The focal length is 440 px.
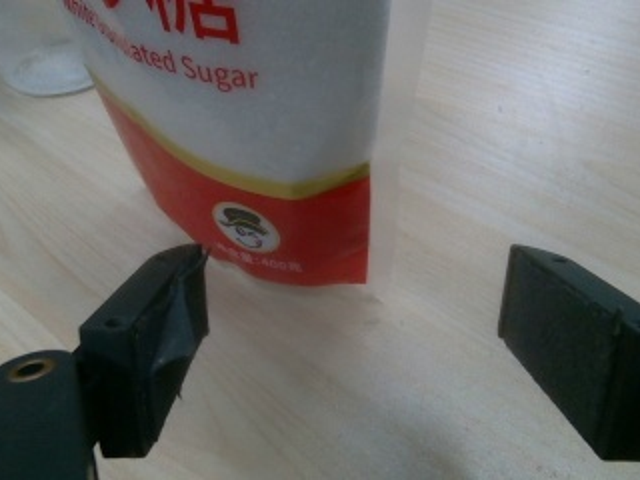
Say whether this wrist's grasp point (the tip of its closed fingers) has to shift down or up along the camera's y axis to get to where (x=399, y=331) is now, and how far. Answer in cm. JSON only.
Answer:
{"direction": "down", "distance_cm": 2.5}

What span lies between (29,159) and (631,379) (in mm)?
254

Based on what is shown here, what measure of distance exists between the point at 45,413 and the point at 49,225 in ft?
0.53

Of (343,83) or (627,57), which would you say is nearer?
(343,83)

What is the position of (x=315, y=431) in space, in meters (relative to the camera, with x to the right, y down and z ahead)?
(-0.002, 0.057, 0.130)

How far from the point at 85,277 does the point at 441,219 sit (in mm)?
145

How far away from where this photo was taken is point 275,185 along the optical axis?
10.9 cm

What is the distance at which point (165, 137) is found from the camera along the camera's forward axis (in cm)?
11.7

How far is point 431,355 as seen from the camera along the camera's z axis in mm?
144

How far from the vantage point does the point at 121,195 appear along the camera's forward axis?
7.78 inches

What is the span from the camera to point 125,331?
0.212ft

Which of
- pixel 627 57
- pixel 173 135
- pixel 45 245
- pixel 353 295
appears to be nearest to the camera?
pixel 173 135

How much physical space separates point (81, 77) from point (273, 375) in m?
0.21

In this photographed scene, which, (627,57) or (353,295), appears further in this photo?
(627,57)

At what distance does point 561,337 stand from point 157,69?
0.10 m

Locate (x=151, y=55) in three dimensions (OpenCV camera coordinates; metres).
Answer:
(-0.037, -0.041, 0.095)

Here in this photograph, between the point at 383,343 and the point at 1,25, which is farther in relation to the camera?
the point at 1,25

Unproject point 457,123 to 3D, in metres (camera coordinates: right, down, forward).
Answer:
(0.069, -0.059, 0.221)

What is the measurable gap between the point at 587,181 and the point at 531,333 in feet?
0.44

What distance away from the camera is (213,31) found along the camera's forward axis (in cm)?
8.2

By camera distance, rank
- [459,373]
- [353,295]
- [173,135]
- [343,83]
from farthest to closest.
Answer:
[353,295]
[459,373]
[173,135]
[343,83]

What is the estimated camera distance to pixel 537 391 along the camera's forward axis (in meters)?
0.14

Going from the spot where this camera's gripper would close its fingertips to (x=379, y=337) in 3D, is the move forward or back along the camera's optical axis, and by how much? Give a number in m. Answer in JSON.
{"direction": "forward", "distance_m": 0.036}

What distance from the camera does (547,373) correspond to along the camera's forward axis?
0.274ft

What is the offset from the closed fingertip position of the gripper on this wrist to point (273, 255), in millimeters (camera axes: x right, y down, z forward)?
(-22, -2, 21)

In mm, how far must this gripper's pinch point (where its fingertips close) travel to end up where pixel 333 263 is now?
21

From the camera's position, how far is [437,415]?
0.431 feet
